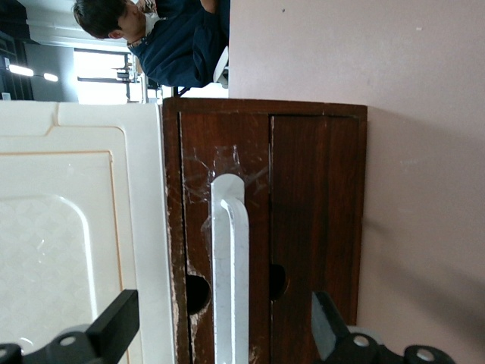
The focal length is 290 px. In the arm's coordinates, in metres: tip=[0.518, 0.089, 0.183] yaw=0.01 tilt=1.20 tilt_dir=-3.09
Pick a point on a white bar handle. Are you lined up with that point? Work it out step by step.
White bar handle: at (229, 243)
Where the gripper would land, going straight down: (455, 231)
Gap right in the picture ~ -0.088 m
Gap up in the picture ~ -0.018 m
Picture right, in the arm's axes = (cos(yaw), sin(yaw)) = (cos(0.01), sin(0.01)) = (1.000, 0.010)
Picture up, in the arm's axes = (-sin(yaw), cos(yaw)) = (-0.010, 1.000)
Move = gap right * picture right + gap up * picture up = -0.088 * (1.000, 0.010) + (-0.018) * (-0.010, 1.000) = (-0.088, -0.019) m
Goal = tip + move = (0.518, 0.089) + (-0.088, -0.019) = (0.430, 0.070) m
Distance to move = sqrt((-0.088)**2 + (-0.019)**2) = 0.090 m
Lined up (within 0.02 m)? 0.090 >= 0.02, so no
